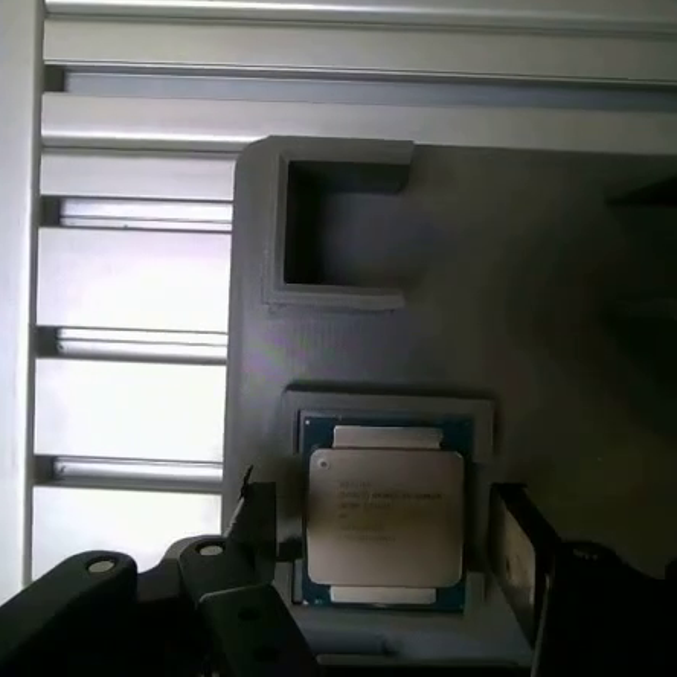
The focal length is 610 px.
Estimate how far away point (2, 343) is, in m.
0.183
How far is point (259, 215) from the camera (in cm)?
17.2
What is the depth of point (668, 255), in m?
0.172
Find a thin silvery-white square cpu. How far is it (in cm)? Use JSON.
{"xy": [385, 517], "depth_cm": 16.1}
